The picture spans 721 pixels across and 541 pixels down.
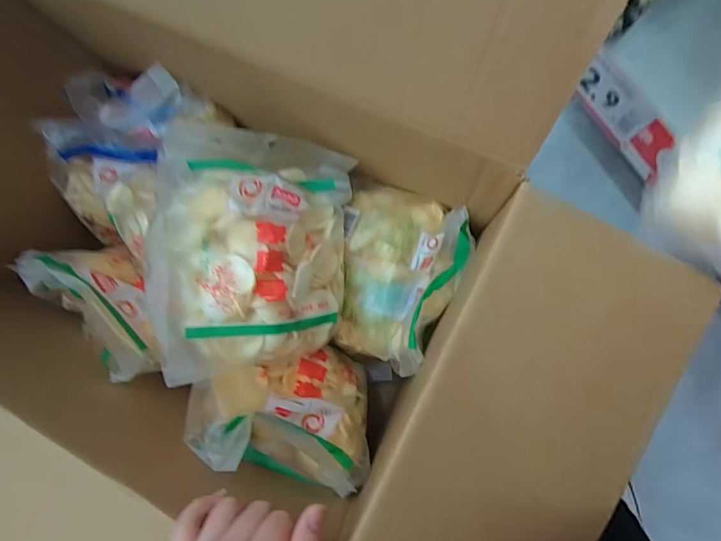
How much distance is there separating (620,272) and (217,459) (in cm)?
34.1

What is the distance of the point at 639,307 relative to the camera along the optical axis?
0.298m

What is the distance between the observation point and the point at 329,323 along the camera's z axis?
0.459 m

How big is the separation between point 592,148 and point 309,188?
0.388m

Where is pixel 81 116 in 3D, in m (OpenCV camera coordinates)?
(-0.308, -0.170, 0.491)

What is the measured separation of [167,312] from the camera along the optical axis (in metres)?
0.389

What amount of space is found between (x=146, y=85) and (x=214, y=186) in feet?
0.583

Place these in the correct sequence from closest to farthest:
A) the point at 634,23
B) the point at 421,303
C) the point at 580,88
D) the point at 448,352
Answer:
the point at 448,352, the point at 421,303, the point at 634,23, the point at 580,88

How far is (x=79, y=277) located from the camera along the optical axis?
1.505ft

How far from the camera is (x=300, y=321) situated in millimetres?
437

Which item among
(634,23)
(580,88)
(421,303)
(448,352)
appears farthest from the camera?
(580,88)

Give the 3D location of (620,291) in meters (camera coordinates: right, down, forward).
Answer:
(0.165, 0.014, 0.296)

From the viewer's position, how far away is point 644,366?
0.300 m

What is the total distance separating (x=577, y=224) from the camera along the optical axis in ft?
0.955

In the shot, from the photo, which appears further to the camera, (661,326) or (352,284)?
(352,284)

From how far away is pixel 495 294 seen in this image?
29.1 centimetres

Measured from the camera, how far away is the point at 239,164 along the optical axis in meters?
0.426

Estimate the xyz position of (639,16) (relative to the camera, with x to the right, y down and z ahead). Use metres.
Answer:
(0.293, -0.267, 0.497)

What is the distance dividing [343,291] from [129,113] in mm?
316

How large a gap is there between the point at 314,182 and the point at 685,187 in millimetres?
304

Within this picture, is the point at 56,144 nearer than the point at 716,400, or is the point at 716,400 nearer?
the point at 56,144

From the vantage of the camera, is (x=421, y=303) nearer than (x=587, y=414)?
No

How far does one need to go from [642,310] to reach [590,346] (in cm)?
3.9
